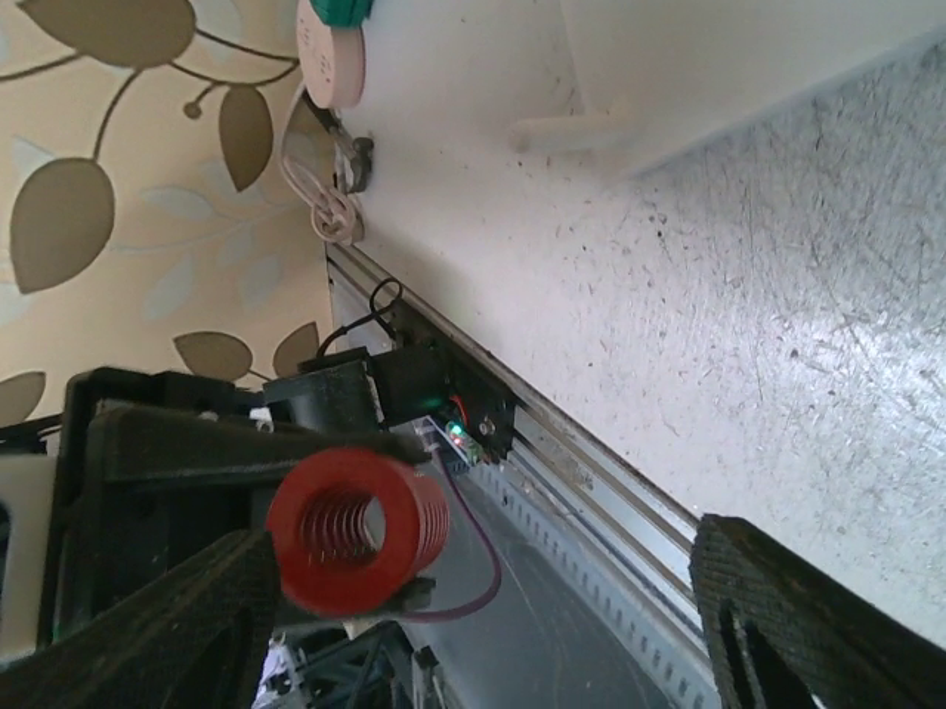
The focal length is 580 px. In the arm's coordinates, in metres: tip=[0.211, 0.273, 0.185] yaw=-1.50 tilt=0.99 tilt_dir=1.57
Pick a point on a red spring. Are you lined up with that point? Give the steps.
Red spring: pixel (333, 569)
Spot straight below the gripper: (943, 328)
Offset right in the image ~ -0.023 m
Offset up in the image ~ -0.014 m
Image right, in the arm's axes = (cos(yaw), sin(yaw)) = (cos(-1.50), sin(-1.50)) = (0.071, -0.997)
Image up, in the arm's axes = (-sin(yaw), cos(yaw)) = (0.997, 0.071)
Move = offset right * image right + offset up * image up = -0.023 * (0.071, -0.997) + (-0.014) * (0.997, 0.071) = (-0.016, 0.022) m
Target = tip + move = (0.211, 0.273) + (-0.016, 0.022) = (0.195, 0.295) m
Length of the move = sqrt((-0.016)**2 + 0.022**2) = 0.027 m
Lined up (within 0.02 m)? 0.027 >= 0.02, so no
